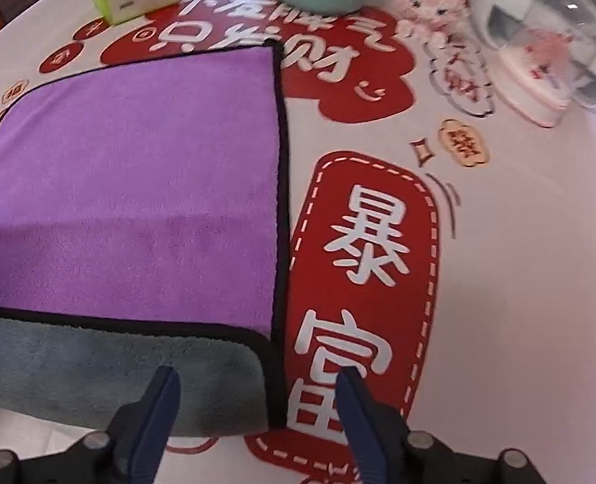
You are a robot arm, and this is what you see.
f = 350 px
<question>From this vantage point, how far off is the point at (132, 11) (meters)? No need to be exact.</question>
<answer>0.32 meters.</answer>
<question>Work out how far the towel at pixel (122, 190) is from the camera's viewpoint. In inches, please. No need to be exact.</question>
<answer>8 inches.</answer>
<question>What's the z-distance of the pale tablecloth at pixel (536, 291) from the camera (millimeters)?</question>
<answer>217 millimeters.</answer>
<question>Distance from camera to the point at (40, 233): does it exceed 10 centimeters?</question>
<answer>Yes.</answer>
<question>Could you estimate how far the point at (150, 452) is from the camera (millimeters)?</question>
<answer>71 millimeters.</answer>
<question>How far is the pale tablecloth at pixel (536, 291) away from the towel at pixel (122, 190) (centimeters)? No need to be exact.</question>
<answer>31 centimeters.</answer>
